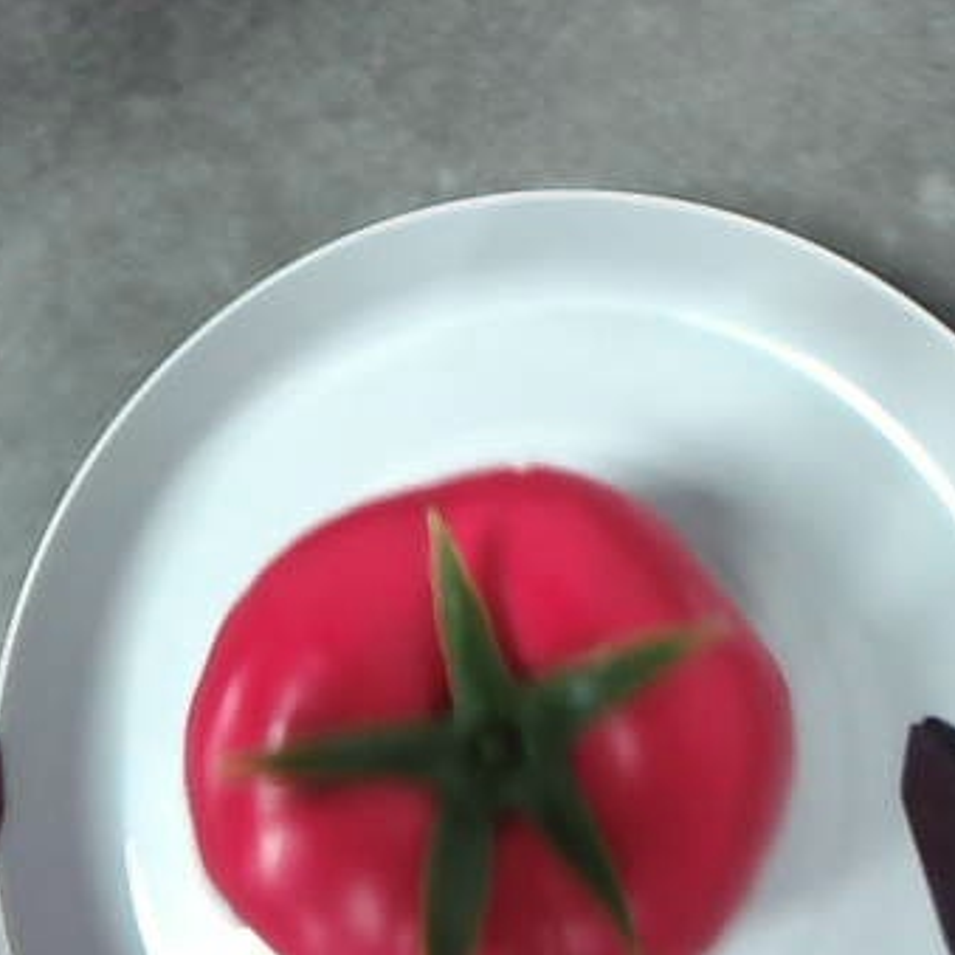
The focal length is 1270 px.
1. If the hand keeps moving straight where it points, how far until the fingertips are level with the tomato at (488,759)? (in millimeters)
25 mm in the pointing direction.
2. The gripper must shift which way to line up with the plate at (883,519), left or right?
My answer: right.
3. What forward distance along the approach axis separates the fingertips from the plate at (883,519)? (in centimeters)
Approx. 8.0 cm.
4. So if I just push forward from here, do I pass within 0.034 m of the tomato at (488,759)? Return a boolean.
true
